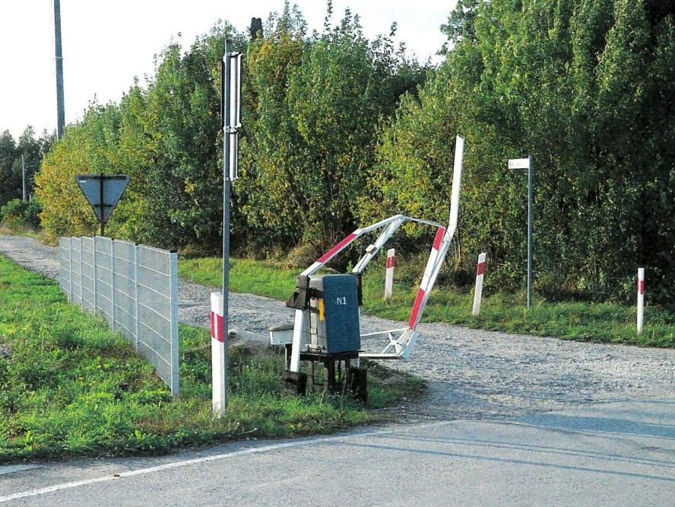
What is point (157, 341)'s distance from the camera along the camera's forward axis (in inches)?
417

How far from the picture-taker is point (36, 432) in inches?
298

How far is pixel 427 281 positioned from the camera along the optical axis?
9.93 m

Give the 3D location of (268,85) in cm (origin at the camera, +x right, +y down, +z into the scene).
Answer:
(-217, -528, 2920)

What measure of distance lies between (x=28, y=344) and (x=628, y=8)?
41.6 ft

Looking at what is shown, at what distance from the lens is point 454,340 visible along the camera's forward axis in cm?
1419

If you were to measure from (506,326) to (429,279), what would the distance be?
239 inches

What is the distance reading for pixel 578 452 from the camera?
23.4 feet

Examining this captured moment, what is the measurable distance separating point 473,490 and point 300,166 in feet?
69.6

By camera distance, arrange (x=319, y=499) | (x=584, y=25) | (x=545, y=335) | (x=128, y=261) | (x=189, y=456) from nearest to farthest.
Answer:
1. (x=319, y=499)
2. (x=189, y=456)
3. (x=128, y=261)
4. (x=545, y=335)
5. (x=584, y=25)

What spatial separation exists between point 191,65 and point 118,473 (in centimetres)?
3055

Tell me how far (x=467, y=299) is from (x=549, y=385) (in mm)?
8278

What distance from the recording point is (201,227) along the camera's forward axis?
33535 mm

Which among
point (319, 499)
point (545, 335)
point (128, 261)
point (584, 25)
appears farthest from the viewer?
point (584, 25)

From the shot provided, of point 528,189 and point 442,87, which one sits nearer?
point 528,189

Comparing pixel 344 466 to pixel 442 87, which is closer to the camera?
pixel 344 466

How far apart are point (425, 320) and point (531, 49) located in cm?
651

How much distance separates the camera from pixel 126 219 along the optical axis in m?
37.6

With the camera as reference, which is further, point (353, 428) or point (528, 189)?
point (528, 189)

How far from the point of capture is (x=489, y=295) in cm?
1954

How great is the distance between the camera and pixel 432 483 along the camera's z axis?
6242 mm

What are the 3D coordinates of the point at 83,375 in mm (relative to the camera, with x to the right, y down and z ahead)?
(-2890, 1387, 10552)

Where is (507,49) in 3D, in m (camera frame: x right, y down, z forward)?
(3.66, -4.38, 19.91)
